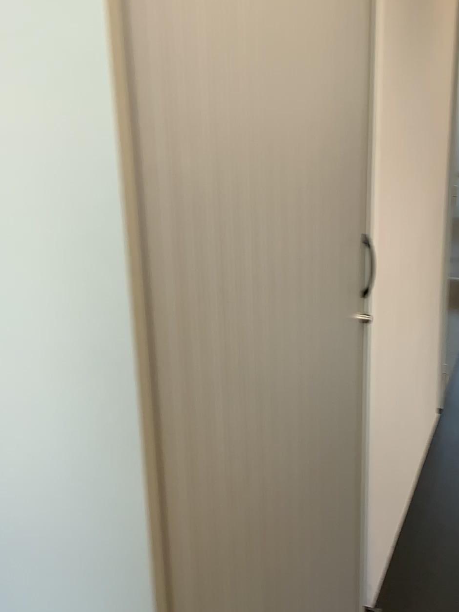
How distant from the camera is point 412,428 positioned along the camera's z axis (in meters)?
2.78

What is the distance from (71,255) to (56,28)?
259mm

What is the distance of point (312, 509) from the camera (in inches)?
66.6

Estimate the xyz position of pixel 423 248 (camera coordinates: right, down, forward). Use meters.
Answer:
(0.68, -0.20, 2.73)

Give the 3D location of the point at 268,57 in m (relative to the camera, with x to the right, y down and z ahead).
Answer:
(0.06, -0.39, 1.23)

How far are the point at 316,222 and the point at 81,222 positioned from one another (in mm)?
675

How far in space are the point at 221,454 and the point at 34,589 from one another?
1.11 ft

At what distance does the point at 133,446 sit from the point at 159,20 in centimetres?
53

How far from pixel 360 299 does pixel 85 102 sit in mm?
1119

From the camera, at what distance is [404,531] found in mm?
2613

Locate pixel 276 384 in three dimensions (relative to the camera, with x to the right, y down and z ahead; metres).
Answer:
(0.09, 0.14, 1.41)

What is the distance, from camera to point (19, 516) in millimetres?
1137

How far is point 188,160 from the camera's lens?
41.0 inches

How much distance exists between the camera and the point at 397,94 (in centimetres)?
211

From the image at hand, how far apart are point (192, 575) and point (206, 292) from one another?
432 mm

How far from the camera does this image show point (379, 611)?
7.42 feet

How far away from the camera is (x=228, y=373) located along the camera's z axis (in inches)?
48.3

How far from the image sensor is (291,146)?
4.42ft
